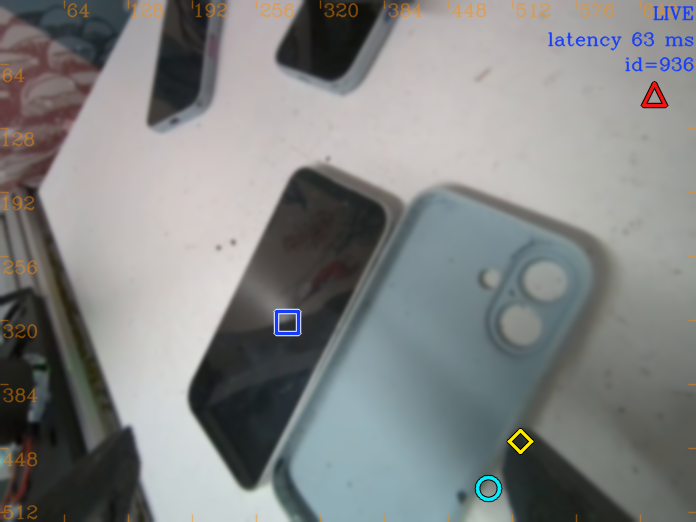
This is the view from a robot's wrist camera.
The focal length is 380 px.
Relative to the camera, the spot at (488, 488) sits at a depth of 0.144 m.
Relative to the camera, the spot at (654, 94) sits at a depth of 0.141 m.
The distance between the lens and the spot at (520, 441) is 0.095 m.
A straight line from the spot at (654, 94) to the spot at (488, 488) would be 0.145 m long.
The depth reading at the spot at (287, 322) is 0.196 m.
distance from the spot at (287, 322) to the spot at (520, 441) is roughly 0.124 m
